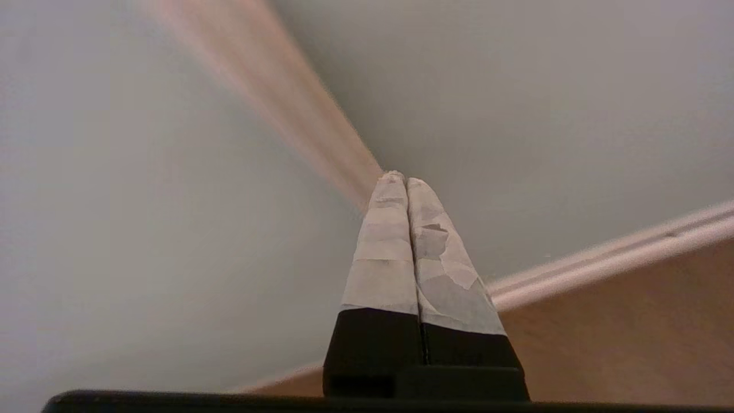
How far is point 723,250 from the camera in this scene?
2.445 feet

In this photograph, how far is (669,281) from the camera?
754 millimetres

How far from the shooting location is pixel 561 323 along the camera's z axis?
0.786m

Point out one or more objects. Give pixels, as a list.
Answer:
- blurred cream upright strip (276, 74)

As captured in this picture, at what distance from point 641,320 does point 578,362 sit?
15.5 centimetres

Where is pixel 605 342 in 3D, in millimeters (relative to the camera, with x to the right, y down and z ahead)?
(490, 275, 749)

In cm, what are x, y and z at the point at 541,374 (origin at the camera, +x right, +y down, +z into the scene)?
(36.3, 34.6, 76.2)

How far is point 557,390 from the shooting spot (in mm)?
742

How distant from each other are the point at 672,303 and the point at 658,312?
3.5 cm

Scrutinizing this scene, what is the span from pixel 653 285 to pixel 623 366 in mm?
180

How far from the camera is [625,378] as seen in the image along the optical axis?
2.349 feet

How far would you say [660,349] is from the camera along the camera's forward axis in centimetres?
71.7

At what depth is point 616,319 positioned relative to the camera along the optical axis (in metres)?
0.758

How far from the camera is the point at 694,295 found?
0.731 metres
